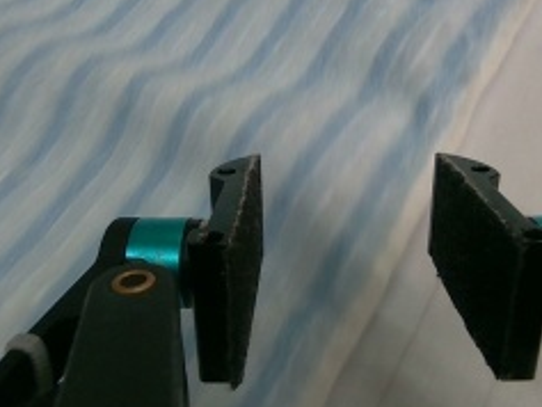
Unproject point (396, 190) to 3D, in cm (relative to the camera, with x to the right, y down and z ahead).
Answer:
(3.4, -0.3, 13.2)

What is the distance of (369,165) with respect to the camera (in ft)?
0.449

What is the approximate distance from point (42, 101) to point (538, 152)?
15.0 cm

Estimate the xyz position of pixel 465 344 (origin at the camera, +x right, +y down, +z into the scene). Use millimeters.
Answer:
(44, 32, 112)

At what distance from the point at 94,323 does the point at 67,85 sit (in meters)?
0.122

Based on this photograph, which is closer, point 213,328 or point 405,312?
point 213,328

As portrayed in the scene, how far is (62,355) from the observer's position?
0.069m

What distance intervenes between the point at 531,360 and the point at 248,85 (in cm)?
11.1

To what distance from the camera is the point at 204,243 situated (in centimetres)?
7.2

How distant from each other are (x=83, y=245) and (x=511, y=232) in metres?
0.105

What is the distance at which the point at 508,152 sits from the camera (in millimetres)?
134

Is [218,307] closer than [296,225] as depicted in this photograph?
Yes

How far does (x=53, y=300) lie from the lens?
0.127m

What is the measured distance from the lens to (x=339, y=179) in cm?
13.6

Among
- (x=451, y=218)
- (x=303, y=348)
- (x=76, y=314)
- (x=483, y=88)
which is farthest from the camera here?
(x=483, y=88)

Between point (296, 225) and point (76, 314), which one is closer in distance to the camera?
point (76, 314)

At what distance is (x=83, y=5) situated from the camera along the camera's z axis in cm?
18.1

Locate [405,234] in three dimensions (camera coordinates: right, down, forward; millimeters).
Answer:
(35, 8, 126)

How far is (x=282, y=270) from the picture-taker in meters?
0.125

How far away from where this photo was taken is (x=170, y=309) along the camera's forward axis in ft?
0.206

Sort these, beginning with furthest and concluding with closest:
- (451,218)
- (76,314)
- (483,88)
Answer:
(483,88) → (451,218) → (76,314)

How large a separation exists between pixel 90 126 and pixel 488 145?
117 mm

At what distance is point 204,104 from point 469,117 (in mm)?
79
